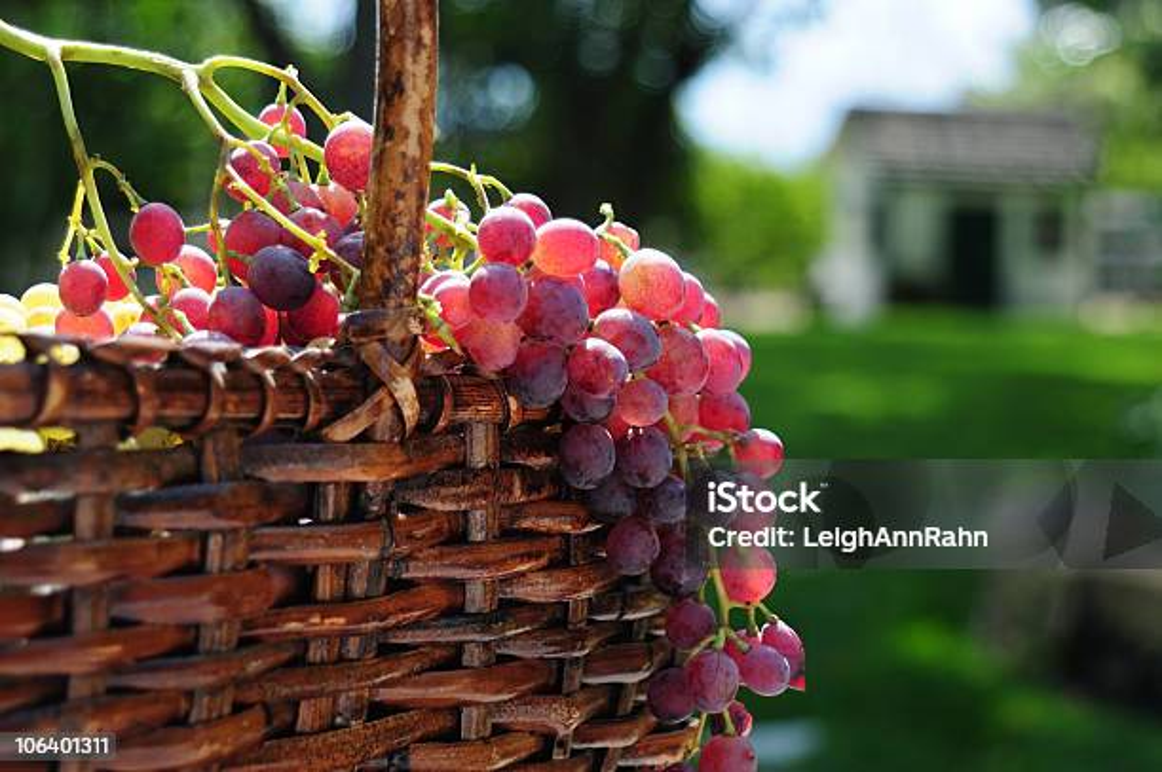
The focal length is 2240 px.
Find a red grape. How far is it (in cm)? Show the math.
Pixel: (350, 154)
Opposite edges: (348, 122), (350, 190)
Span in pixels = sqrt((350 - 348)^2 + (190 - 122)^2) = 68 px
True span ≈ 2.0 cm
Depth = focal length * true span / span in pixels = 2240 * 2.0 / 68 = 65.9 cm
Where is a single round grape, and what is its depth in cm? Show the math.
Pixel: (629, 336)
Opposite edges: (600, 313), (657, 359)
Span in pixels = sqrt((657 - 600)^2 + (359 - 313)^2) = 73 px
True span ≈ 2.1 cm
Depth = focal length * true span / span in pixels = 2240 * 2.1 / 73 = 64.4 cm
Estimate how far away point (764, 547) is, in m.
0.66
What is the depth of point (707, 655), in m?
0.65
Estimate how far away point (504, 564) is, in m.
0.64
